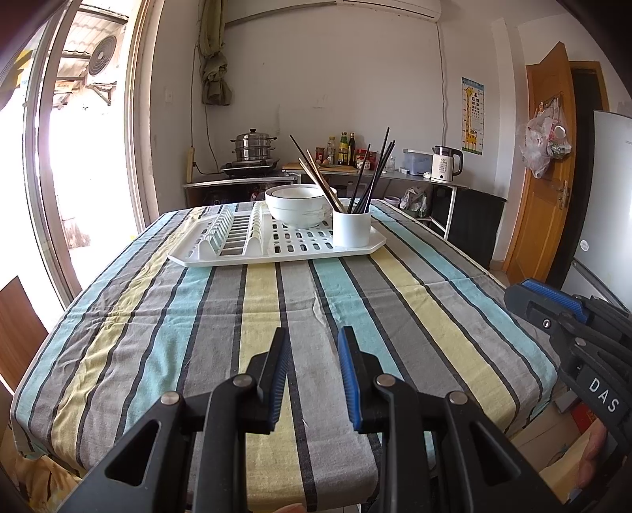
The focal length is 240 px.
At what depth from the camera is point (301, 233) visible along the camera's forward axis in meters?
0.489

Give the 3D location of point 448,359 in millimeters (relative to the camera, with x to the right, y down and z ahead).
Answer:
(141, 92, 211)

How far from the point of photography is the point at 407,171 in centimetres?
153.5

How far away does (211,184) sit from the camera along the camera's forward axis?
1319mm

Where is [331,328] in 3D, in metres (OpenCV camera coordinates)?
(0.021, 0.062, 0.257)

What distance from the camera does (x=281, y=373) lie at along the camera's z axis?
93mm

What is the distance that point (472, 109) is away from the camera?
1.364 m

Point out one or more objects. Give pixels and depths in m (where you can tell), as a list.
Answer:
- dark chopsticks [375, 174]
- white cylindrical utensil cup [352, 228]: 0.399 m
- white electric kettle [446, 162]: 1.229 m
- pale wooden chopsticks [322, 184]: 0.400 m
- stacked metal steamer pot [253, 148]: 1.378 m
- white plastic dish rack [277, 247]: 0.431 m

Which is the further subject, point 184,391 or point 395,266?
point 395,266

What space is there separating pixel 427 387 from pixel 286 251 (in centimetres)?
30.4

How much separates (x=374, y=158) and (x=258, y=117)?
93.7cm

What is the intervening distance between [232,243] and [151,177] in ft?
3.382

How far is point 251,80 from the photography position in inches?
54.36

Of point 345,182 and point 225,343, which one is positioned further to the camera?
point 345,182

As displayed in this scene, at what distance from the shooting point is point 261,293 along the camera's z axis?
0.311 metres

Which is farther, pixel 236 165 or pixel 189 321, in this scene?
pixel 236 165

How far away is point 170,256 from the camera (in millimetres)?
364

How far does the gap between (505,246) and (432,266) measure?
2066 millimetres
